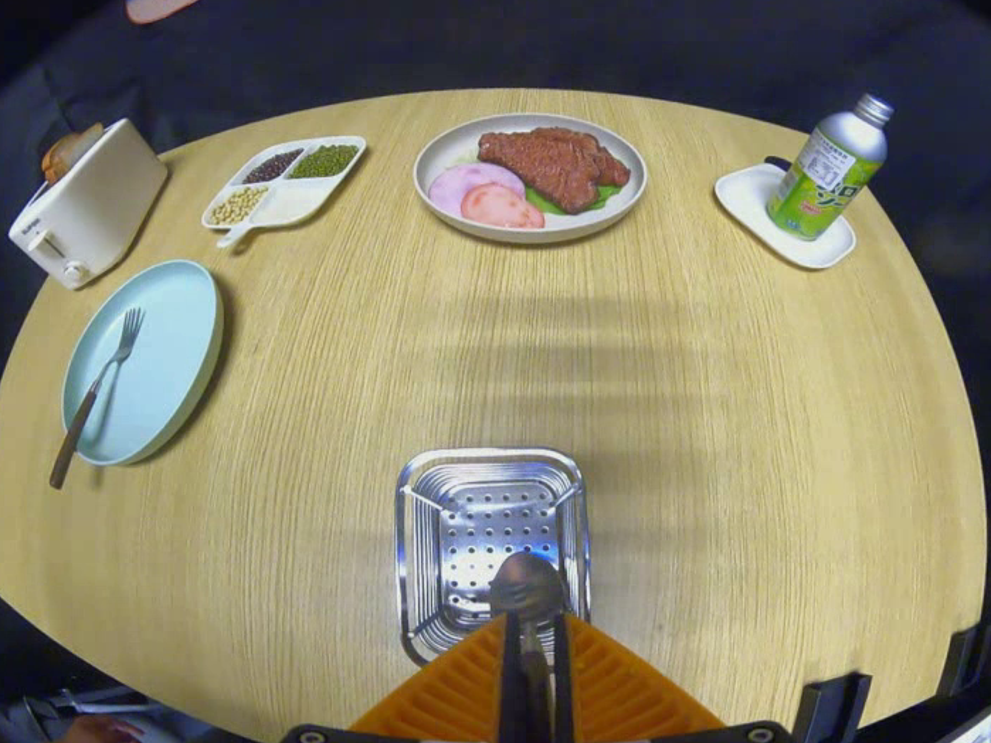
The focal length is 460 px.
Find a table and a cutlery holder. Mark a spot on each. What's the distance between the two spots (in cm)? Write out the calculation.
Table: pixel (753, 472), depth ≈ 28.6 cm
Cutlery holder: pixel (491, 529), depth ≈ 26.3 cm
Difference in the image plane ≈ 17.4 cm
Depth difference = 28.6 - 26.3 = 2.3 cm
Straight-line distance = √(difference in the image plane² + depth difference²) = √(17.4² + 2.3²) = 17.6 cm
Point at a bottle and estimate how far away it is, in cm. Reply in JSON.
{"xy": [827, 168], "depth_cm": 25.9}
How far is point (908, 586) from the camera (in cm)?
25.9
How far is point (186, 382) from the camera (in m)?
0.289
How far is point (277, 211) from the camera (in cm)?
34.1
